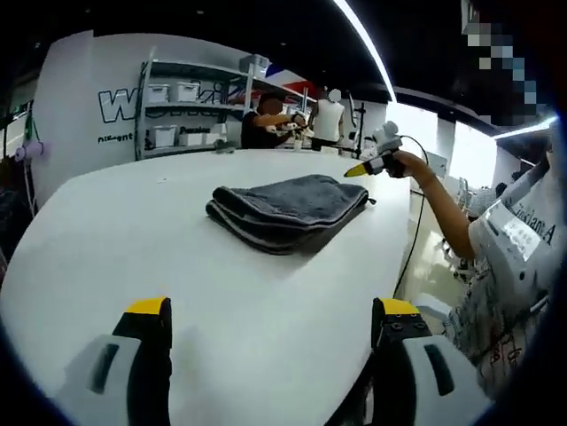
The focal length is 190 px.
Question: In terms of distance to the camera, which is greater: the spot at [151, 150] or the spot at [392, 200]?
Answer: the spot at [151, 150]

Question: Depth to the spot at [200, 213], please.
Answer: 298 mm

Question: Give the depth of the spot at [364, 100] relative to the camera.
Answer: 4813 mm

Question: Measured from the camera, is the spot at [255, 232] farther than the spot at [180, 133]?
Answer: no

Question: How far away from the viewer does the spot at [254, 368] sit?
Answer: 95 mm

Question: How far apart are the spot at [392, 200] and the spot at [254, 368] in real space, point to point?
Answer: 595 mm

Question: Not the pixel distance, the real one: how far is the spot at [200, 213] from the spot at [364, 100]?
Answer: 6538 mm

